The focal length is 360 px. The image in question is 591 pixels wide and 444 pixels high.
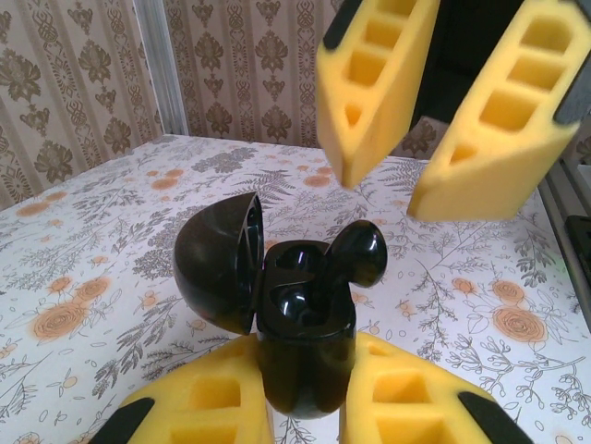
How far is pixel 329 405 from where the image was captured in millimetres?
73

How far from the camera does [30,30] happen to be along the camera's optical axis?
1.772 feet

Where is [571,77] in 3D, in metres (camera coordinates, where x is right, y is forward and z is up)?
(0.064, 0.084, 0.034)

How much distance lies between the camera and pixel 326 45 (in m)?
0.10

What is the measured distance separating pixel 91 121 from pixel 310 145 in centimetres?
41.7

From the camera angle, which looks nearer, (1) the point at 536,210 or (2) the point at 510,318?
(2) the point at 510,318

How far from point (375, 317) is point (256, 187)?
296 millimetres

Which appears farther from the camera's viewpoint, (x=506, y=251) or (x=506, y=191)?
(x=506, y=251)

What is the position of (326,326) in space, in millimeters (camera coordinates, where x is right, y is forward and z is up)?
(5, 66, -19)

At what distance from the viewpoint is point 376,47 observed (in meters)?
0.10

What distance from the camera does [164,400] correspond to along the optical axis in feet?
0.20

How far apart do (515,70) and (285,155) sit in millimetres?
564

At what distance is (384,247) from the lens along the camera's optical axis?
8.0 centimetres

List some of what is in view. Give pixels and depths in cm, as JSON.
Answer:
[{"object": "black charging case", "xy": [300, 351], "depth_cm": 6.4}]

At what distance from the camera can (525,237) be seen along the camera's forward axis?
40.3 cm

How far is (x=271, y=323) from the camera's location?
6.7 centimetres

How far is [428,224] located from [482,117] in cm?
35.9

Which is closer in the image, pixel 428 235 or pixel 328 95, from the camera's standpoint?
pixel 328 95
